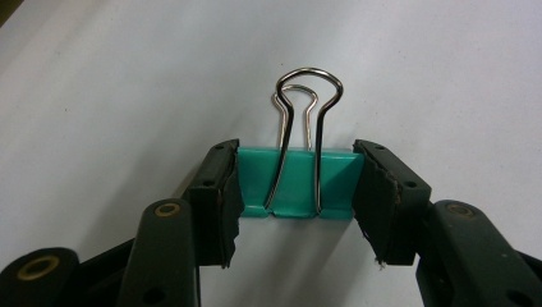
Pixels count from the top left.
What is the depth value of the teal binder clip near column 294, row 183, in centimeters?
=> 8.7cm
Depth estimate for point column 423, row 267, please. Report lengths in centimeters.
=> 6.4cm
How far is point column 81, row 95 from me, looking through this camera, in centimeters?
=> 11.6cm
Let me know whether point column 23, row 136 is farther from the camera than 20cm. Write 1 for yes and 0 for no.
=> 0
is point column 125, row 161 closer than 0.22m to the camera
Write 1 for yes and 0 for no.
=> 1
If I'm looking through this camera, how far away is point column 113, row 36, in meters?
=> 0.121m
